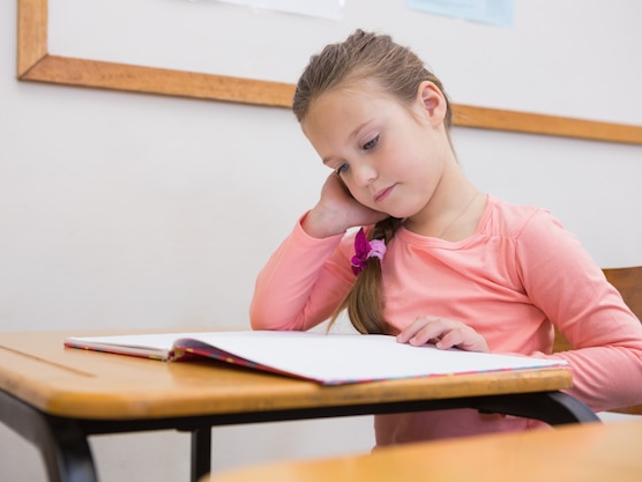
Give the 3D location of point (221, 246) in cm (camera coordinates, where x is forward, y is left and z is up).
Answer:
(152, 18, -1)

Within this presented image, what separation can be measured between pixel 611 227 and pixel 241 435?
98 cm

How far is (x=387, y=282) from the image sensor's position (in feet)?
3.82

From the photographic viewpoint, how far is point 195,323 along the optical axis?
4.94 feet

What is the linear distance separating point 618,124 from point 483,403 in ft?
4.41

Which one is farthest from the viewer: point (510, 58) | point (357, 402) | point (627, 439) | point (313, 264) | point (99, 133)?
point (510, 58)

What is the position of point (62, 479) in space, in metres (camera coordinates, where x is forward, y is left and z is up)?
(0.51, 0.16, -0.15)

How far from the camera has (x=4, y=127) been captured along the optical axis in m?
1.35

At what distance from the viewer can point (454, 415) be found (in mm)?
999

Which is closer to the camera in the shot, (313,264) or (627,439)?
(627,439)

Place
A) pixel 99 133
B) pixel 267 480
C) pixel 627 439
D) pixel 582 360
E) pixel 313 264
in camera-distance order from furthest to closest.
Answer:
pixel 99 133, pixel 313 264, pixel 582 360, pixel 627 439, pixel 267 480

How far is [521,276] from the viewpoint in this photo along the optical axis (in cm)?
104

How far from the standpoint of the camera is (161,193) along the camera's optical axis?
57.7 inches

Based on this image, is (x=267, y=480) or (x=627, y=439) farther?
(x=627, y=439)

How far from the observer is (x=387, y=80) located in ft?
3.66

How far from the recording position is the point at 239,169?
153 centimetres

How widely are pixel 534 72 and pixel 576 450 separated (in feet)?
4.98

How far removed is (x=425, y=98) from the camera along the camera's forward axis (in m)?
1.17

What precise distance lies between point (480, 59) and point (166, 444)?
1.01m

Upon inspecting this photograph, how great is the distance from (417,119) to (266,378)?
0.60 meters

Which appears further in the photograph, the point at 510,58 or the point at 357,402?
the point at 510,58

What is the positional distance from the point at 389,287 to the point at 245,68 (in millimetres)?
581

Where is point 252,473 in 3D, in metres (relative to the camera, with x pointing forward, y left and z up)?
(0.34, 0.03, -0.10)
